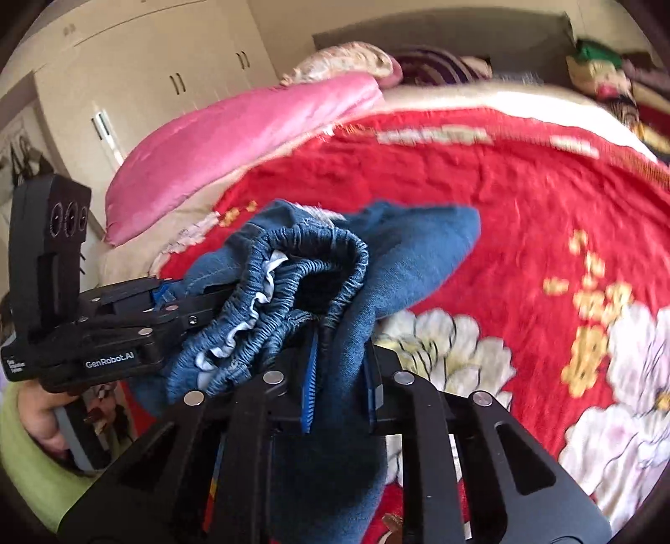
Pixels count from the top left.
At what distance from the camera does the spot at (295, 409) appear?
66 mm
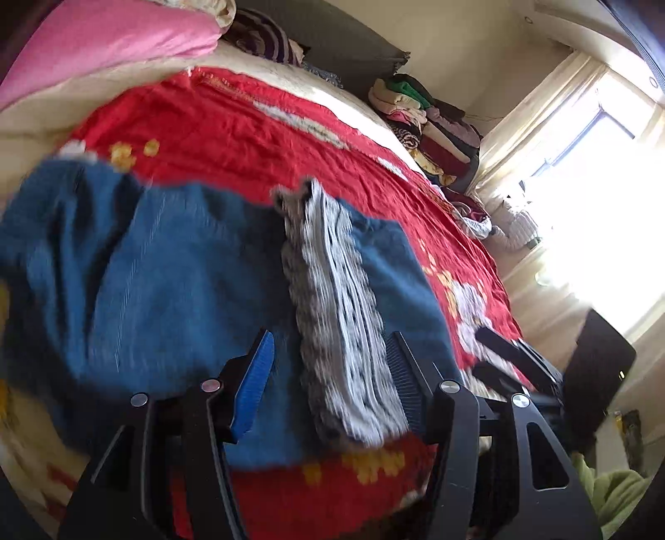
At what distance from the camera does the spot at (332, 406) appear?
124 mm
